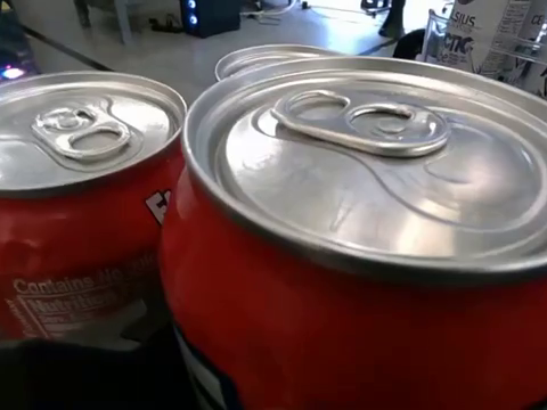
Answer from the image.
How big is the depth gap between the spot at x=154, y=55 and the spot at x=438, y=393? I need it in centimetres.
It's 263 centimeters deeper.
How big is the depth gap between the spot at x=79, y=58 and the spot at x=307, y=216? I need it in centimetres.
It's 253 centimeters deeper.
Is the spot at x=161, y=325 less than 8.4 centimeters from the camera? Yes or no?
yes
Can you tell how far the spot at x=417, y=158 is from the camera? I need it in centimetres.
Around 8 centimeters.
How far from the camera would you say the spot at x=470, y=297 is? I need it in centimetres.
6 centimeters or so.
